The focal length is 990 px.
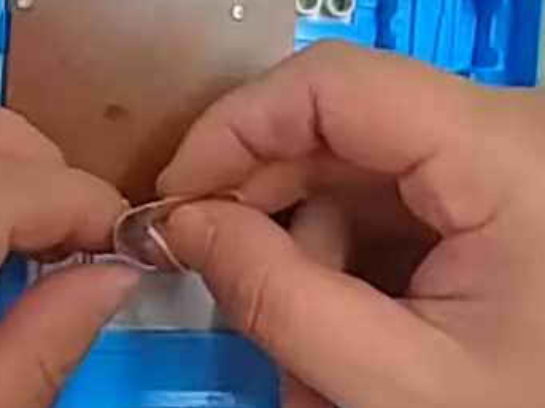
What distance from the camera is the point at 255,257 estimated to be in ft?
0.626

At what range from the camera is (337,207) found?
0.215 metres

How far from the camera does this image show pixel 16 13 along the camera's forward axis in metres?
0.224

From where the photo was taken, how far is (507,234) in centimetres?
16.9

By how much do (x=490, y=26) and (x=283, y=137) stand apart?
3.50 inches

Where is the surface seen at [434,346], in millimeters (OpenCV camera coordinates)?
(28, 24, 179)

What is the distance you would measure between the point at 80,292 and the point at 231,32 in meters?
0.076

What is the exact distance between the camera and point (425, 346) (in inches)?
7.07

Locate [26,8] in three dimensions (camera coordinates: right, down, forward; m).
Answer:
(-0.057, -0.046, 0.224)

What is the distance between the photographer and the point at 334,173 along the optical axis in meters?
0.205

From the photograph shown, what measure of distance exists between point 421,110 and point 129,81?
85 millimetres

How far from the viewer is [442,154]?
171 millimetres

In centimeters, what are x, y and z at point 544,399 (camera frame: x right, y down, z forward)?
(4.5, 3.2, 17.4)

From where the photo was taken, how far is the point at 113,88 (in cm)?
23.1

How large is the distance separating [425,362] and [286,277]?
0.094 ft

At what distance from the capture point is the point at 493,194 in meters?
0.168
